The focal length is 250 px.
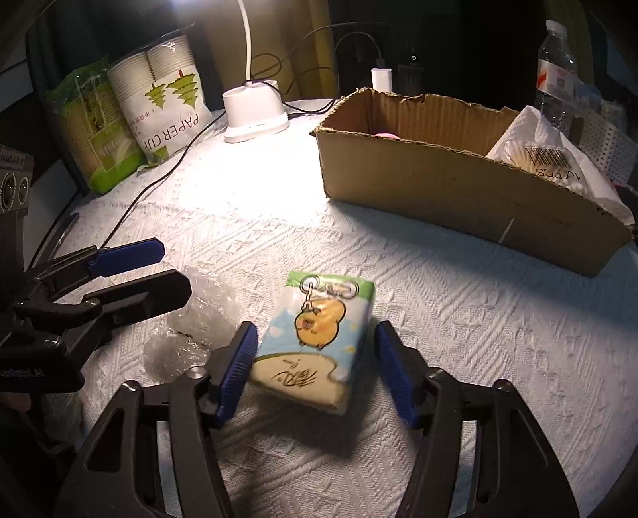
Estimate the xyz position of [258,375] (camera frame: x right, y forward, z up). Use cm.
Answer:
(-2.5, 9.7, -5.0)

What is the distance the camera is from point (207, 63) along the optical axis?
0.390m

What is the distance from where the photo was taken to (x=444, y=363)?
0.352 ft

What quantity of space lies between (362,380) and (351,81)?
0.660 meters

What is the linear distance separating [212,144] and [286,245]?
10.94 inches

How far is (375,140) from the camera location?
0.131 m

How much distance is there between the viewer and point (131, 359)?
0.129 meters

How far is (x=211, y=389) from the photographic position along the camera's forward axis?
6.9 centimetres

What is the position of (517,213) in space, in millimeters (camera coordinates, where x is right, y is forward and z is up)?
(130, 116, 30)

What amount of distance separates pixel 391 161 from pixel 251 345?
0.429 feet

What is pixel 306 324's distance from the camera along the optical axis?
4.20 inches

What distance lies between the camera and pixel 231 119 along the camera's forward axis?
1.104 ft

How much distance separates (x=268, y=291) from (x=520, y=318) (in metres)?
0.163

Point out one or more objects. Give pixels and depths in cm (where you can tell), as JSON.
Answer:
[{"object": "cardboard box", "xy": [459, 175], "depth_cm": 12.1}, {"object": "water bottle", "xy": [556, 68]}, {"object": "tissue pack", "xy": [317, 339], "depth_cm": 10.2}, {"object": "white plastic bag", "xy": [550, 155]}]

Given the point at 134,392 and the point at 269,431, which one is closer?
the point at 134,392

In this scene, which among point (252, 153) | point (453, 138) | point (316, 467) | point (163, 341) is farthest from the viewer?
point (252, 153)

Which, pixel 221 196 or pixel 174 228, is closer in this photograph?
pixel 174 228

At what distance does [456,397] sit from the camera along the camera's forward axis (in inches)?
2.39
